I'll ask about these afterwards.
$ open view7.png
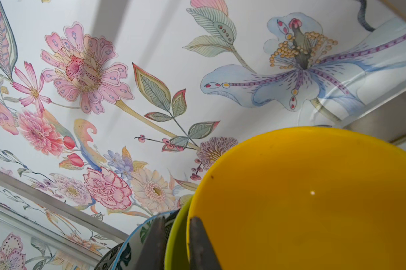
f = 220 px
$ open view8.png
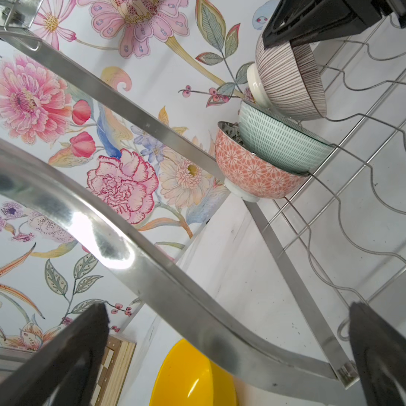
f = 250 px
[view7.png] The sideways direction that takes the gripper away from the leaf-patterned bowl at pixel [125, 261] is right.
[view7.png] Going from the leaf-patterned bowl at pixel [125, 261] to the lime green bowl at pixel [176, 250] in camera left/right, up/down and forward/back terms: 0.041 metres to the right, 0.068 metres up and 0.096 metres back.
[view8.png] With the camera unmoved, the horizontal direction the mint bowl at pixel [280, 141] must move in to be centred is left.
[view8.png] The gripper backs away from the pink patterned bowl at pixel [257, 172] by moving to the left.
